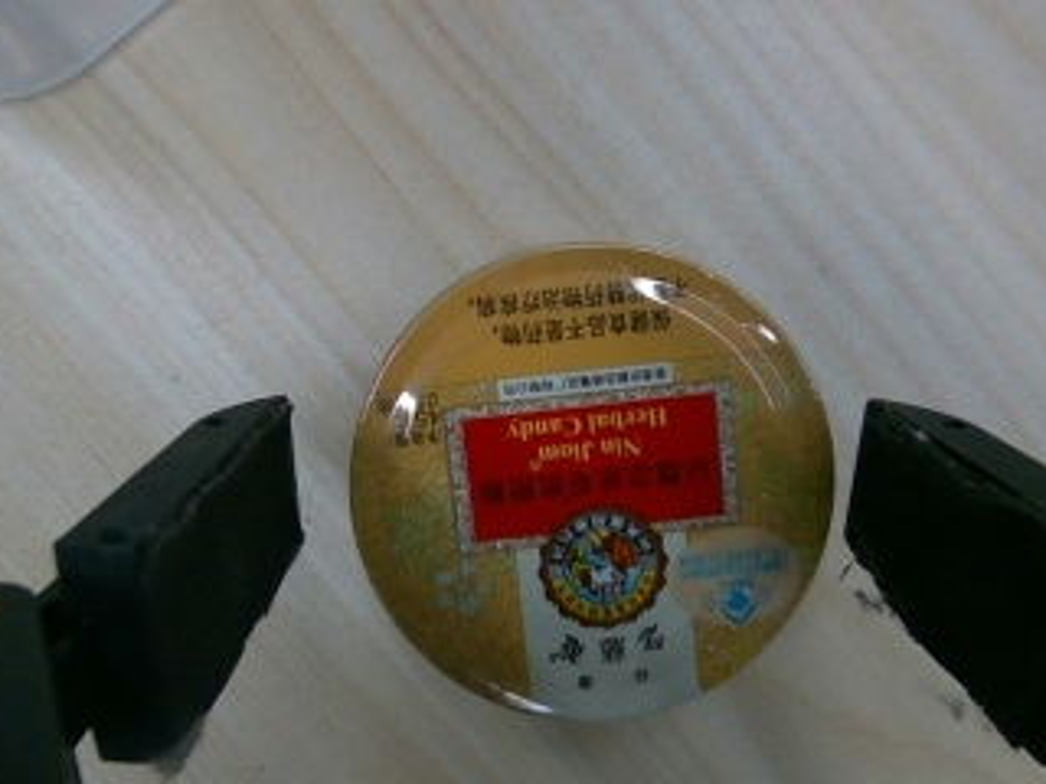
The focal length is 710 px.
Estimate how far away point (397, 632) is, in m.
0.12
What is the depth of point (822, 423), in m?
0.09
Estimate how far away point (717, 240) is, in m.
0.12
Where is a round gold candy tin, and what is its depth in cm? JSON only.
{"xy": [593, 472], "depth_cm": 9.9}
